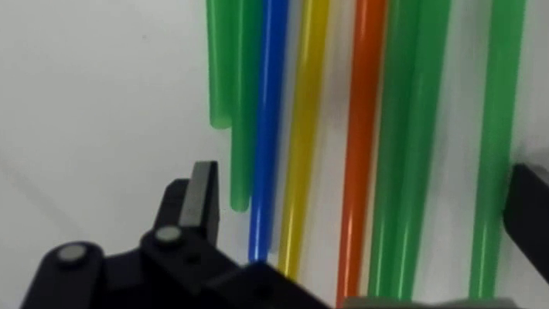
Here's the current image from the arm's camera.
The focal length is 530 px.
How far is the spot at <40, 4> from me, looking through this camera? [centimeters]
18.4 cm
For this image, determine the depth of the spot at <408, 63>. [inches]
5.8 in
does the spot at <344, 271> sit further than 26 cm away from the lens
No
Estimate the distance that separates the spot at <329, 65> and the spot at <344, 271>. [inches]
3.2 in
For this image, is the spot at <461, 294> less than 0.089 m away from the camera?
No
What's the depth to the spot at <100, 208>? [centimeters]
23.8 cm
